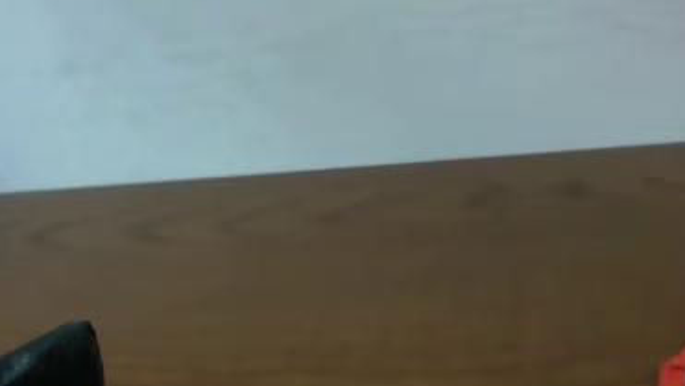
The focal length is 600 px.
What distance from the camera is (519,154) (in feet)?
2.030

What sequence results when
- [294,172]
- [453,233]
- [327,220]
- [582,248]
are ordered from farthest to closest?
1. [294,172]
2. [327,220]
3. [453,233]
4. [582,248]

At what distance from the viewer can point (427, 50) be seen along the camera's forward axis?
58.3 cm

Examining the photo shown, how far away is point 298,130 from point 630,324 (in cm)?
38.8

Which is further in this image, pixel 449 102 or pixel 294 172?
pixel 294 172

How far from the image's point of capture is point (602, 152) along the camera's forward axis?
0.594 meters

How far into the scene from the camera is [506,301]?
427mm

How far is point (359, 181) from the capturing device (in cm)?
62.9

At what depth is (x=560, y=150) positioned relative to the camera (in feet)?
1.999

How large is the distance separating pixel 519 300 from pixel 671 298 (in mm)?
102

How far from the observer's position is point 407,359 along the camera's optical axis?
1.303 ft

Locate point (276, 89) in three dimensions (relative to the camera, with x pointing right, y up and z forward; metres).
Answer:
(-0.068, 0.109, 0.632)

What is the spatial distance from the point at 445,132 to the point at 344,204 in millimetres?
133

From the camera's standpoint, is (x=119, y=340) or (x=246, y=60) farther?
(x=246, y=60)

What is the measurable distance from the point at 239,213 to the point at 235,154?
0.301 feet

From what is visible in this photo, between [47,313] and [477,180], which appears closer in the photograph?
[47,313]

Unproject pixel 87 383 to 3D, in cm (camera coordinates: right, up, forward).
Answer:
(-3.9, -2.9, 9.8)

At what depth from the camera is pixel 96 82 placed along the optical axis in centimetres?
66.5

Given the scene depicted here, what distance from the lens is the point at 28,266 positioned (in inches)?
23.37

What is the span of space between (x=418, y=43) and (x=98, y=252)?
367mm

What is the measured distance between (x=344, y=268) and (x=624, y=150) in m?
0.316

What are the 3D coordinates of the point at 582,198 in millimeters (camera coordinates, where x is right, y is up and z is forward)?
(217, -5, 524)

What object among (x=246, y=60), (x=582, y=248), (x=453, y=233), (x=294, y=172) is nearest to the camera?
(x=582, y=248)
